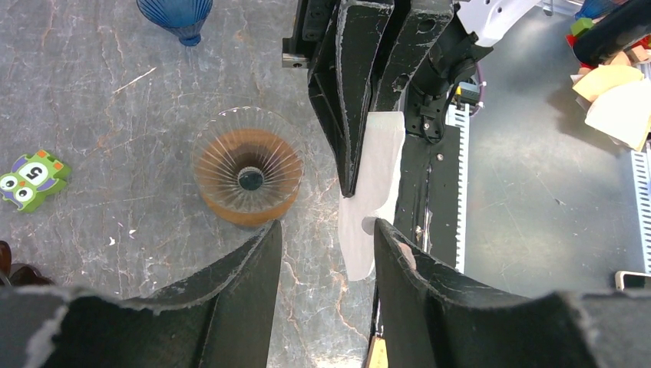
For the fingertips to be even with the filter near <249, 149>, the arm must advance 15.5 cm.
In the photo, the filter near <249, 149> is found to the left of the gripper.
